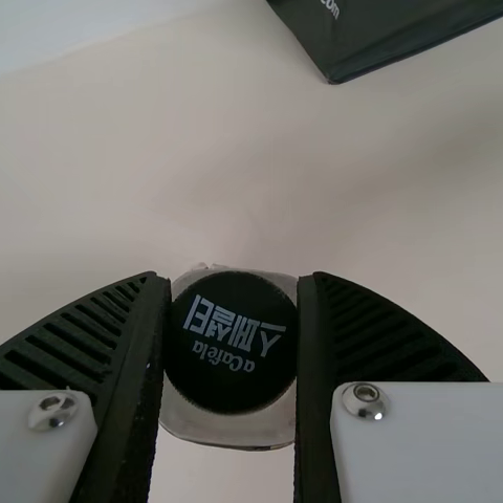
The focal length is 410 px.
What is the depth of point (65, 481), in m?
0.058
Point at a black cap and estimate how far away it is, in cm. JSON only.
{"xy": [232, 341], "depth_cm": 10.9}
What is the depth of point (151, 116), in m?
0.349
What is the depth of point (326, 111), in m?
0.364
